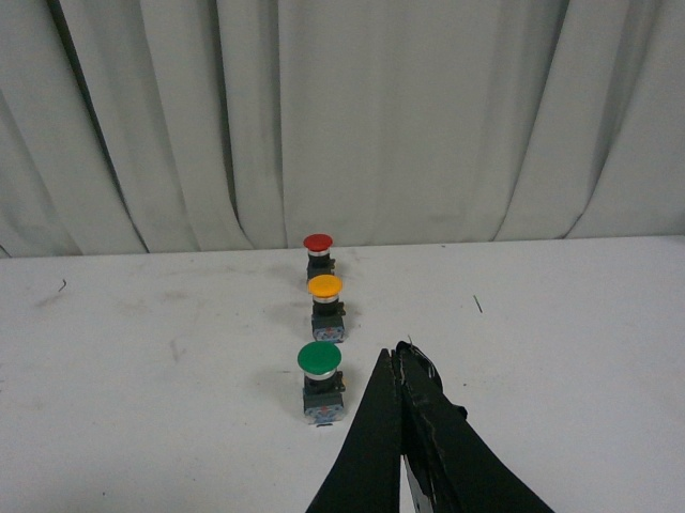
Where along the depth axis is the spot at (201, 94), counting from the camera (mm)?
526

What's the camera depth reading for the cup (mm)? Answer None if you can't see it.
None

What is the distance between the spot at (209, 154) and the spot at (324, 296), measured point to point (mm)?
269

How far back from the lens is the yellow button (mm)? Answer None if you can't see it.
461

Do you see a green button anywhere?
Yes

